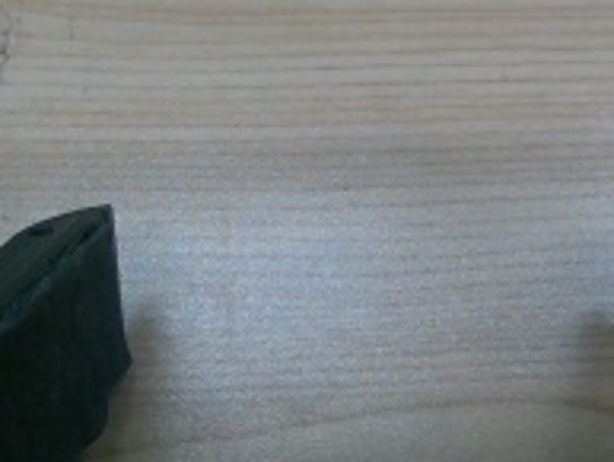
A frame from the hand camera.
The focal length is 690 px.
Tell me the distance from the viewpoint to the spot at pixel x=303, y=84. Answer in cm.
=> 13.2
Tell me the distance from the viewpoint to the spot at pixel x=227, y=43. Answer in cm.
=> 13.7
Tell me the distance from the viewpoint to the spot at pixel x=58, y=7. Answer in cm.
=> 14.4
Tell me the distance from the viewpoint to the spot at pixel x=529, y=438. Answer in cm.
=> 10.3
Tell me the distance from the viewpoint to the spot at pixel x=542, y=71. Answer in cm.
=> 12.9
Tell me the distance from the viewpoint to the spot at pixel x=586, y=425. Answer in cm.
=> 10.4
